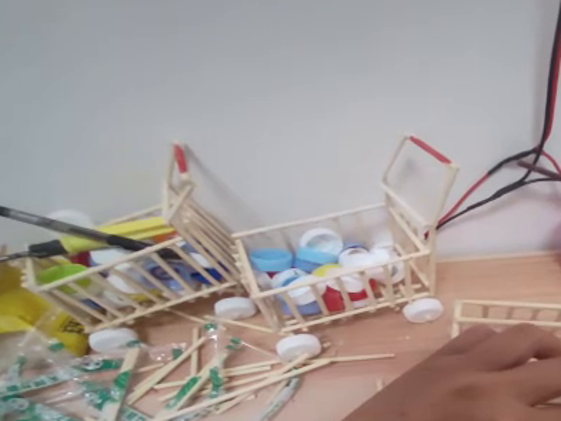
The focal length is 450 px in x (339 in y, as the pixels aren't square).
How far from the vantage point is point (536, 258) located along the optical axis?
0.386 metres

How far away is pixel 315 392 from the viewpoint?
0.315m

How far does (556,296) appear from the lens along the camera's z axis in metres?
0.343

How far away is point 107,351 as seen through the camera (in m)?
0.398

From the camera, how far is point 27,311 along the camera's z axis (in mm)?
415

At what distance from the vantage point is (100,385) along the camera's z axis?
1.183ft

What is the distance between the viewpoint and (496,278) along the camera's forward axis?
38.2 cm
